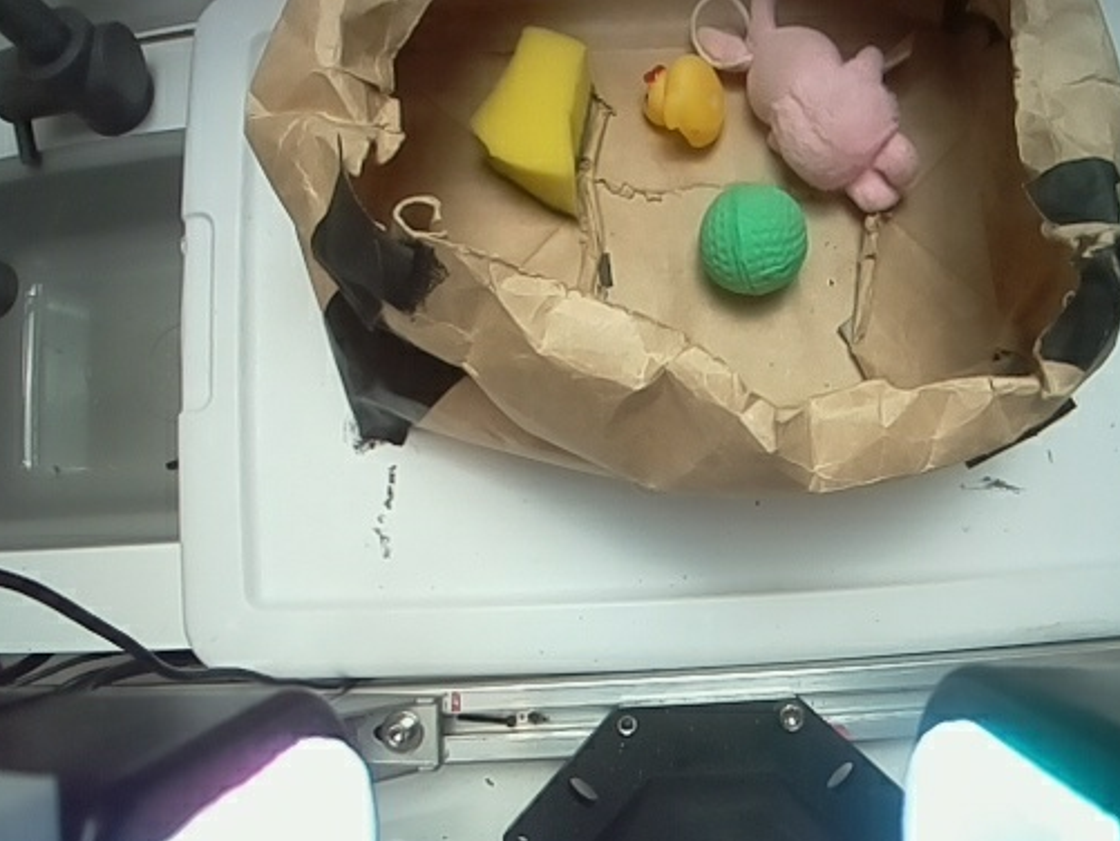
With the camera turned upside down around its lens axis, which side of the green ball would the yellow sponge wedge be on, left or right? Answer: right
If you number the objects in this photo along a horizontal line so that the white lid gets a larger number than the yellow sponge wedge, do you start counting from the right or left? Answer: left
If you read the image row by row starting at the top edge, which of the yellow rubber duck or the white lid comes up first? Answer: the yellow rubber duck
